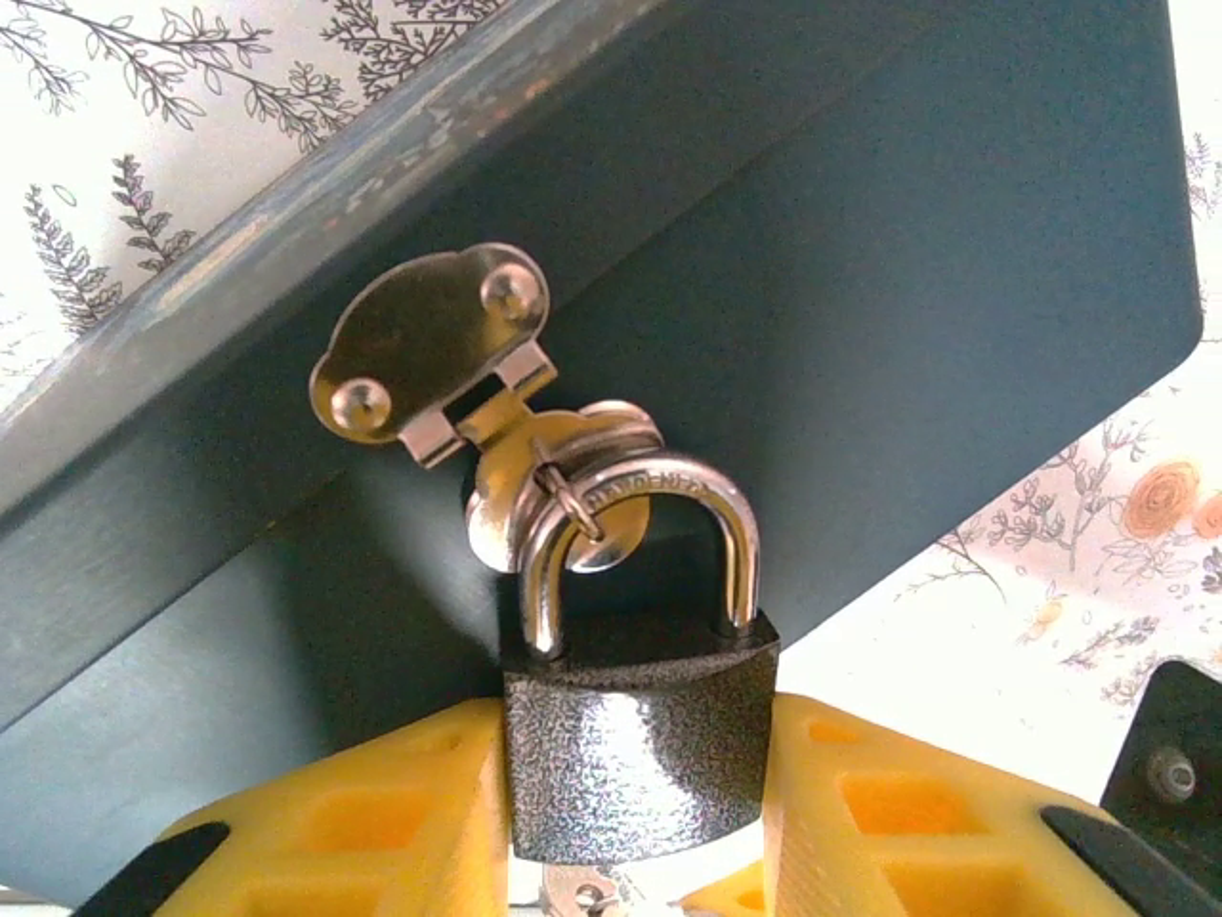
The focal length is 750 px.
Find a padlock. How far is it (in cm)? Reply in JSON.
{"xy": [638, 715], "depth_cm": 8.0}
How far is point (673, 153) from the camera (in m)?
0.069
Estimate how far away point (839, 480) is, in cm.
9.5
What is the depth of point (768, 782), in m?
0.079
